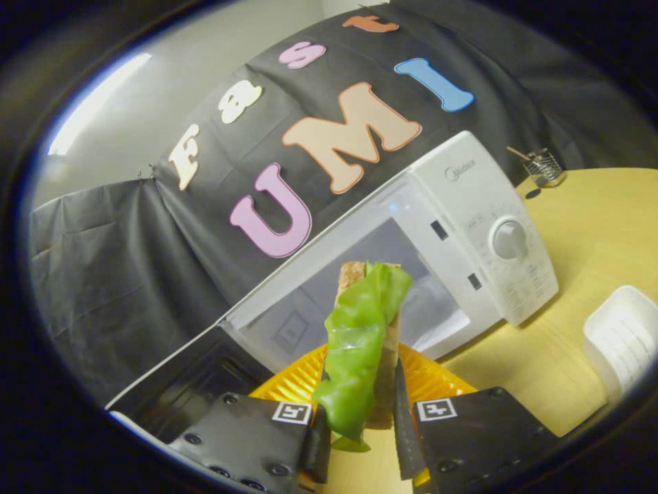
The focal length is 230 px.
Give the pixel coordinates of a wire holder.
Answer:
(546, 168)

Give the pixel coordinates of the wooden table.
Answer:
[604,226]

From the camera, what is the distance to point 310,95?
1.951 feet

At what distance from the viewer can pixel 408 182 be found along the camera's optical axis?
18.7 centimetres

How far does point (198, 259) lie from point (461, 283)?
101.8cm

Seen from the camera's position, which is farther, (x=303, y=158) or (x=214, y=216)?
(x=214, y=216)

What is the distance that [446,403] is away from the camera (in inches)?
2.00

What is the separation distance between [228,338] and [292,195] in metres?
0.547

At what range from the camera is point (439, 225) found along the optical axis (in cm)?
18.8

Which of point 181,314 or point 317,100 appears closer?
point 317,100

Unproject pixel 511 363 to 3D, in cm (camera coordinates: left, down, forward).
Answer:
(-19.0, 14.4, 14.3)

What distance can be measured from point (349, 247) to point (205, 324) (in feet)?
2.642

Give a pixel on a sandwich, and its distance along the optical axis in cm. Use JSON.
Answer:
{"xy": [364, 337], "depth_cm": 9.5}

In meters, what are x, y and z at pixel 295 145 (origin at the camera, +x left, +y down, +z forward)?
(0.119, -0.373, 0.647)

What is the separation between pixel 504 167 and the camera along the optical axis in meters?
0.487

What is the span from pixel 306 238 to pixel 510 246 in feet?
1.990

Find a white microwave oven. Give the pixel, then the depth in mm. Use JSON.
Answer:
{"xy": [466, 226], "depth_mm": 164}

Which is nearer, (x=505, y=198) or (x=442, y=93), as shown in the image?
(x=505, y=198)

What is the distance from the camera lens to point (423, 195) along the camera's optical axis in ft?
0.592

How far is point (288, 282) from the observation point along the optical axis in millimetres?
236

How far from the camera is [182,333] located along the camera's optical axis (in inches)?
24.65

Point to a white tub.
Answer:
(628,339)
